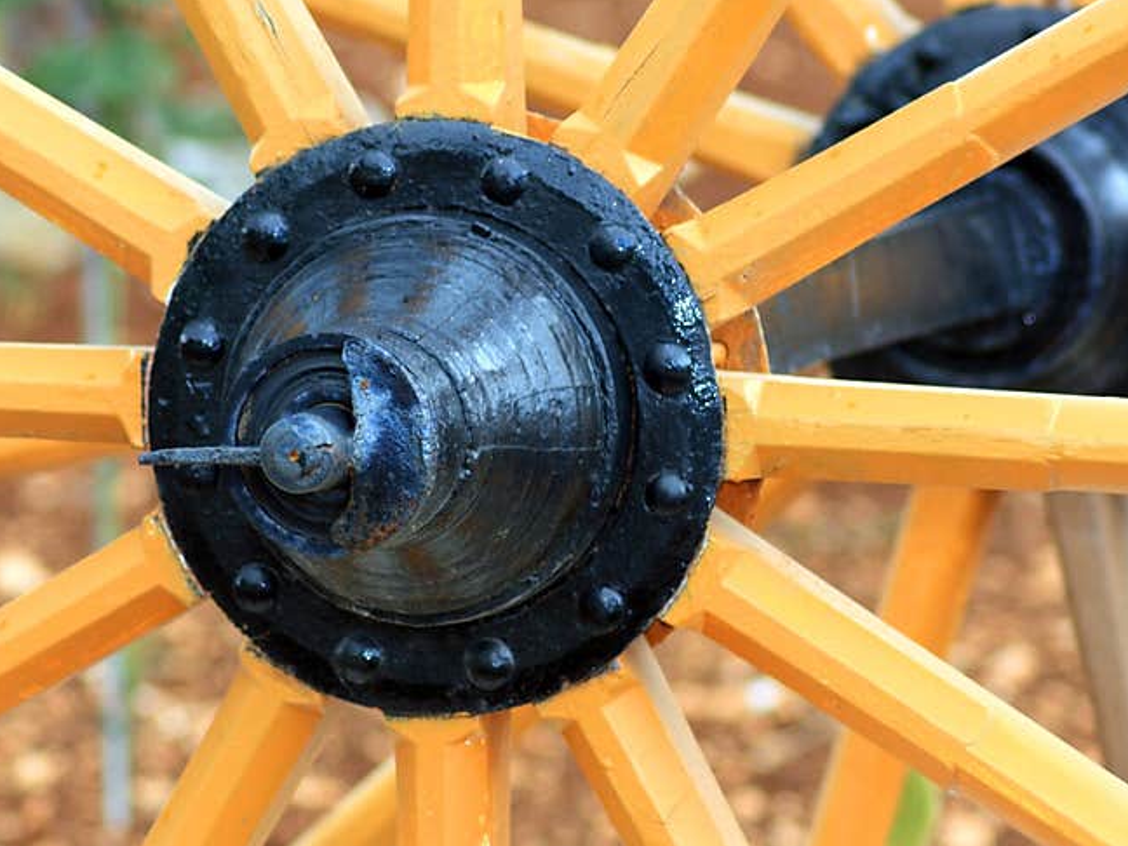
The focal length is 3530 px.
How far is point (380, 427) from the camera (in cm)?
142.9
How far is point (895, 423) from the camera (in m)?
1.495
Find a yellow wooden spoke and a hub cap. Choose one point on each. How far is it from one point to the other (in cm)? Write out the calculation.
Yellow wooden spoke: at (932, 624), depth ≈ 198.2 cm
Hub cap: at (436, 420), depth ≈ 145.4 cm
Gap across the image ≈ 29.8 cm
Depth gap = 198.2 - 145.4 = 52.8 cm
Straight-line distance = sqrt(gap across the image^2 + depth gap^2) = sqrt(29.8^2 + 52.8^2) = 60.6 cm
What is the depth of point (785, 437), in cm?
150.9
